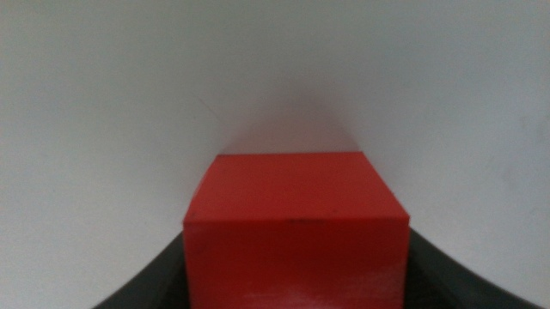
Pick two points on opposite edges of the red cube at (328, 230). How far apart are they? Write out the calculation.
Physical span ≈ 5.2 cm
Opposite edges: (184, 232), (408, 229)
Span in the image = √((408 - 184)² + (232 - 229)²) = 224 px
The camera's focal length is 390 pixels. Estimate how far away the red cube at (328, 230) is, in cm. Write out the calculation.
Depth = focal length × physical span / span in the image = 390 × 5.2 / 224 = 9.1 cm
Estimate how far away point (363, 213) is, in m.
0.09
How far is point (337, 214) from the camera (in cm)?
9.1
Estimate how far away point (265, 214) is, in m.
0.09
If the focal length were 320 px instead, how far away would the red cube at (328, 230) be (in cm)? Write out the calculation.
Depth = focal length × physical span / span in the image = 320 × 5.2 / 224 = 7.4 cm
